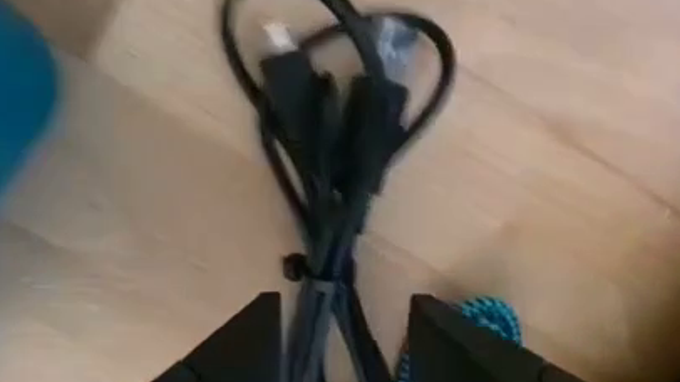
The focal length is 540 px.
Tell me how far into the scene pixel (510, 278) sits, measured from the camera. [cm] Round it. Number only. 15
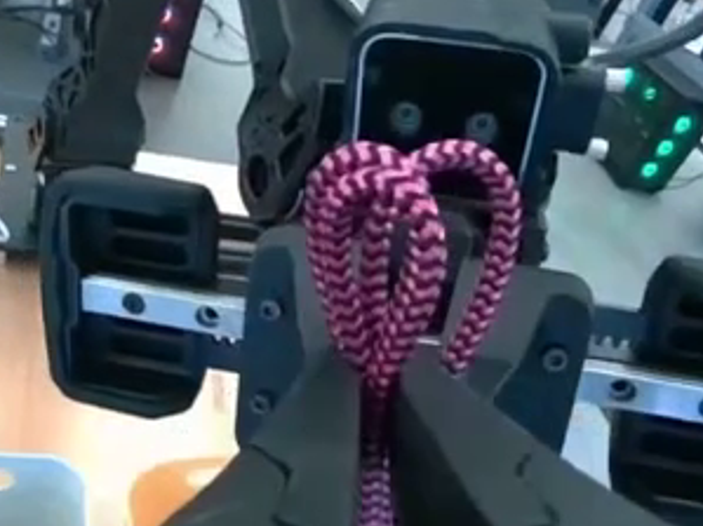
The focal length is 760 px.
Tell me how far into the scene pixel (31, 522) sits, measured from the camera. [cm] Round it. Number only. 46
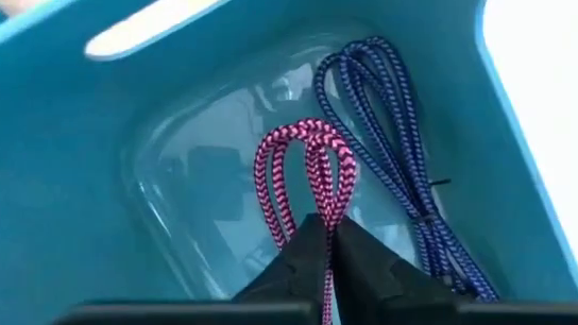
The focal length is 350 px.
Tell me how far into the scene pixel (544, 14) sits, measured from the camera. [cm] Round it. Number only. 14
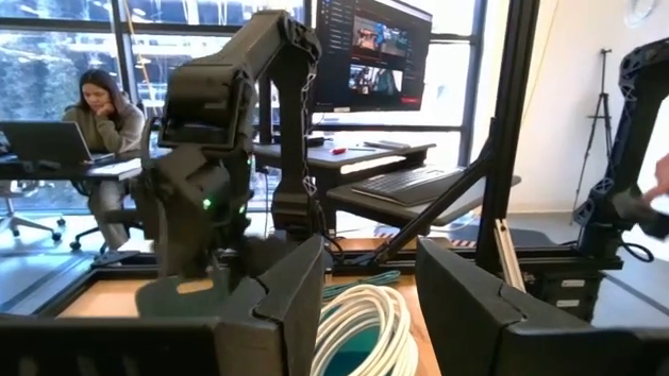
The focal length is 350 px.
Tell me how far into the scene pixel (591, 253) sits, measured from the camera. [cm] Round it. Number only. 68
